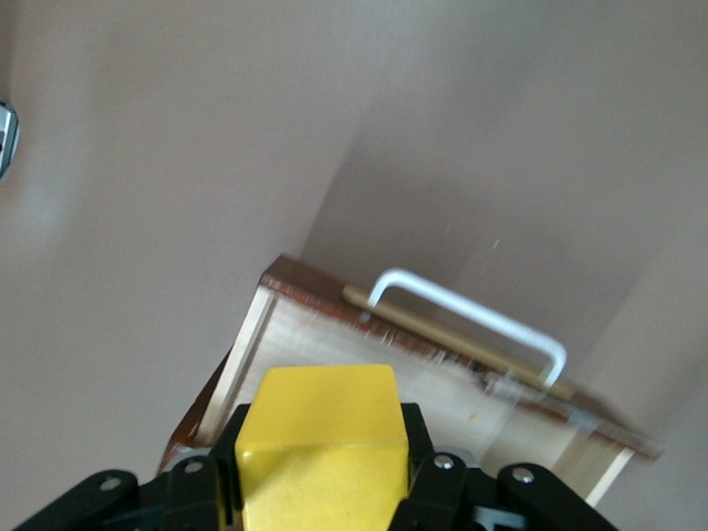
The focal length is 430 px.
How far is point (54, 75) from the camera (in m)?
0.434
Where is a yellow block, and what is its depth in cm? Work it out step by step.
Location: (323, 441)
Endpoints: (236, 448), (407, 448)
Size in the image = 407 - 236 = 171 px
Real size: about 4.8 cm
Depth = focal length * real size / size in the image = 430 * 4.8 / 171 = 12.1 cm
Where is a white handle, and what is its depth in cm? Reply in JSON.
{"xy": [404, 279], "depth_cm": 33.1}
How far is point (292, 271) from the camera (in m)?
0.334
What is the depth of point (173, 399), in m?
0.540
